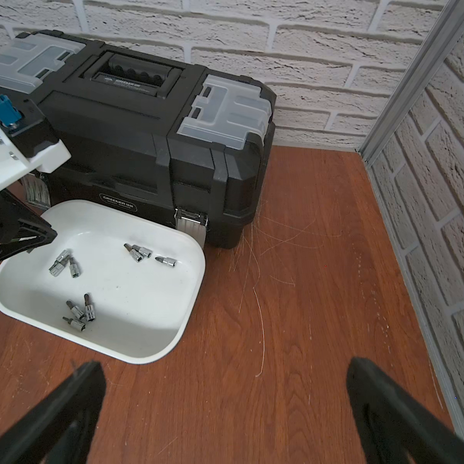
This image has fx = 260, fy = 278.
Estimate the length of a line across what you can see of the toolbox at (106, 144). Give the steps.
Physical size: about 21.8 cm
Edge pixels: (93, 201), (130, 50)
Size in the image = sqrt((130 - 93)^2 + (201 - 50)^2) = 155 px
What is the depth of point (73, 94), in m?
0.330
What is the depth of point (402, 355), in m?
0.370
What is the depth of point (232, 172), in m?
0.295
